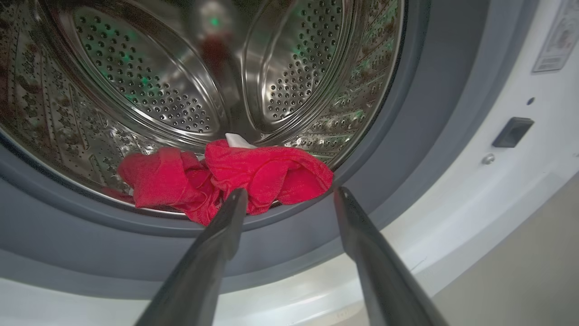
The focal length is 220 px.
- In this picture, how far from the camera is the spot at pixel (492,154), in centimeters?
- 17.5 cm
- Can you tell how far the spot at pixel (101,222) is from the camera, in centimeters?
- 19.7 cm
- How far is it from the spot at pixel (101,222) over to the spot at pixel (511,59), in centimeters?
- 34.6 cm
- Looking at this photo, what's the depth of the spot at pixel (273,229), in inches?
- 9.4 in
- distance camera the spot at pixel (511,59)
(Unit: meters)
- 0.134 m
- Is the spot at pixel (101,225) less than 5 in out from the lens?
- No
